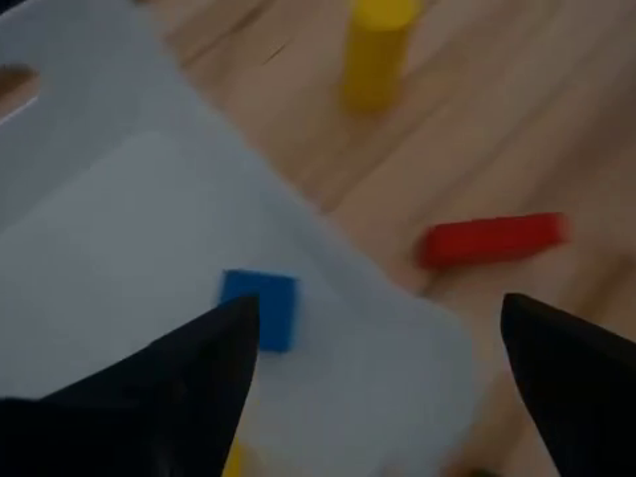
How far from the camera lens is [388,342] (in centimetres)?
20.0

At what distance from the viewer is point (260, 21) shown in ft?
0.837

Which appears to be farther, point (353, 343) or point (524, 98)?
point (524, 98)

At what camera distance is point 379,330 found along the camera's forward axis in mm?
202

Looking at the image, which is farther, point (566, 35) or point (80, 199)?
point (566, 35)

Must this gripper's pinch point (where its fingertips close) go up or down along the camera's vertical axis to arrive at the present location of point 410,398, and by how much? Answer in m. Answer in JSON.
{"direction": "down", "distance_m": 0.053}

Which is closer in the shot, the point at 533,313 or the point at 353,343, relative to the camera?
the point at 533,313

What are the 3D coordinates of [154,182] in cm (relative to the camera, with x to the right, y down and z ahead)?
(-8.2, -2.8, 22.2)

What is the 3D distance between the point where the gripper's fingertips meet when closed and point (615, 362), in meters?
0.052

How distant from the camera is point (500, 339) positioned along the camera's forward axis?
0.202 metres

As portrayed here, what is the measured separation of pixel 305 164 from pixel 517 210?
0.116 metres

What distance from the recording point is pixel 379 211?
0.724 feet

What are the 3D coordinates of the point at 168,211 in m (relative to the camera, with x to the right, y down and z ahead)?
(-0.073, -0.013, 0.218)

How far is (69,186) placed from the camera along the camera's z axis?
0.719 feet

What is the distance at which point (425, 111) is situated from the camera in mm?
240

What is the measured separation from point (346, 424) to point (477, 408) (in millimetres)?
61

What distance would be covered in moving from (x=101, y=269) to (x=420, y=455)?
170 millimetres

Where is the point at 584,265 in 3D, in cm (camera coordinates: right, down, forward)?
(14.0, 1.4, 21.5)

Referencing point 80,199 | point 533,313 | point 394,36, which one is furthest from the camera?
point 80,199

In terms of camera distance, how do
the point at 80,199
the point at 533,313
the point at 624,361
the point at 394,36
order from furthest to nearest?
the point at 80,199 > the point at 394,36 > the point at 533,313 > the point at 624,361

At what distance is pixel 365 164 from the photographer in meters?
0.228

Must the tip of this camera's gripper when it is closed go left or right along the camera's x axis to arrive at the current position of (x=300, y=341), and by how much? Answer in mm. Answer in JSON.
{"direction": "left", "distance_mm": 26}

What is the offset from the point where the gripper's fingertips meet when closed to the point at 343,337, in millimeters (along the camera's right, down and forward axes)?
(-5, 26, 92)

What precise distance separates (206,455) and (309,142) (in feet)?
0.592

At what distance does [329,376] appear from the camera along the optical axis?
195 millimetres

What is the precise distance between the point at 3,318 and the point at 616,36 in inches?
14.79

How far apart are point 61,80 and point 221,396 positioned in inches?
6.33
